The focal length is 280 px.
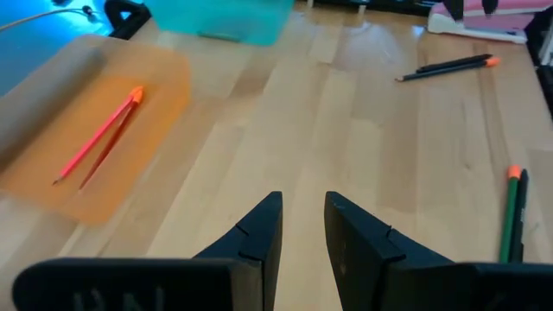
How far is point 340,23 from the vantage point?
1.796 feet

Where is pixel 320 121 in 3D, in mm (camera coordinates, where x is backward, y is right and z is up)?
(-407, 61, 54)

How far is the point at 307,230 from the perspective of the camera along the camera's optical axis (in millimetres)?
317

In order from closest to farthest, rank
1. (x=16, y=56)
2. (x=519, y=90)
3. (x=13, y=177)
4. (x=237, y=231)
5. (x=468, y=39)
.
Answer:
(x=237, y=231) < (x=13, y=177) < (x=519, y=90) < (x=468, y=39) < (x=16, y=56)

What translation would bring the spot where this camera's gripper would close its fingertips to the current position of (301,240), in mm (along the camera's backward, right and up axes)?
(-201, 15, -72)

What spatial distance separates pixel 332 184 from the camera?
1.147 feet

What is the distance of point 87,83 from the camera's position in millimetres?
450

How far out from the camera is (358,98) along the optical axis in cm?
43.3

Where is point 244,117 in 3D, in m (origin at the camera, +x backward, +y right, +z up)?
(-0.414, -0.052, 0.060)

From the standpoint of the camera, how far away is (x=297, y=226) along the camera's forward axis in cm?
31.9

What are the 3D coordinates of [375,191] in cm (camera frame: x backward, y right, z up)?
(-34.3, 11.8, -4.0)

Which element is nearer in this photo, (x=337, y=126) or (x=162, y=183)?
(x=162, y=183)

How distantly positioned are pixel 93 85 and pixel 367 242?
523mm

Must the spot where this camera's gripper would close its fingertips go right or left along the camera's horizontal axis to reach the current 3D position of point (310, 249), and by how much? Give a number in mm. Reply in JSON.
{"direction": "right", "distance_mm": 24}

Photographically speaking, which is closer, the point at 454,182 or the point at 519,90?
the point at 454,182

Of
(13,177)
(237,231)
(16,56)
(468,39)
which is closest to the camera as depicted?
(237,231)

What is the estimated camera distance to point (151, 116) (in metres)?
0.42

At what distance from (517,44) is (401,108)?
0.29m

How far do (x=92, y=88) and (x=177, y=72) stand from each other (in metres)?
0.15

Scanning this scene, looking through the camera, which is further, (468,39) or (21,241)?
(468,39)

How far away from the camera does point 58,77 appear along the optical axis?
16.11 inches

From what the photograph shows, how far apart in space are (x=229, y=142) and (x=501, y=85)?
17.34 inches

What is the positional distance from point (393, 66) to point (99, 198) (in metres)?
0.48

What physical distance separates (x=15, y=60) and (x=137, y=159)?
2456 mm

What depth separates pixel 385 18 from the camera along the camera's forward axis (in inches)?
21.90

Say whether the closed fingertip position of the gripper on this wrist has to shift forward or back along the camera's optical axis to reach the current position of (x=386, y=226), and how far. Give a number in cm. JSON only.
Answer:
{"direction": "back", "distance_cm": 3.4}

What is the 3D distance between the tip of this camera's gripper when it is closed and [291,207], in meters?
0.23
